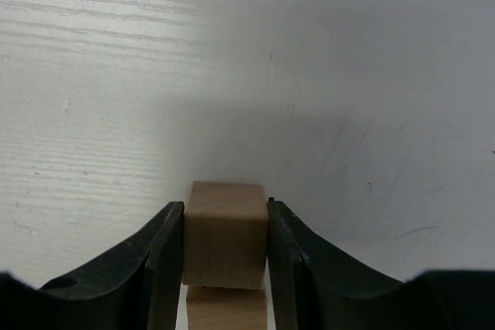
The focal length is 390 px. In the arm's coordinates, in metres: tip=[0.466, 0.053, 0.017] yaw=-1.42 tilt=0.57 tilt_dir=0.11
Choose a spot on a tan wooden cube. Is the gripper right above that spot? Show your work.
Tan wooden cube: at (226, 220)
Where the gripper would land: (224, 209)
Gap right in the image ≈ 0.001 m
Gap up in the image ≈ 0.004 m
Image right, in the arm's axes = (cos(yaw), sin(yaw)) = (cos(-1.42), sin(-1.42)) = (0.150, -0.989)
Image up, in the arm's axes = (-sin(yaw), cos(yaw)) = (0.989, 0.150)
Move = gap right · image right + gap up · image up = 0.001 · (0.150, -0.989) + 0.004 · (0.989, 0.150) = (0.004, 0.000) m
Target = tip + move = (0.466, 0.053) + (0.004, 0.000) = (0.470, 0.053) m
Length of the move = √(0.004² + 0.000²) = 0.004 m
Lined up (within 0.02 m)? 0.004 < 0.02, so yes
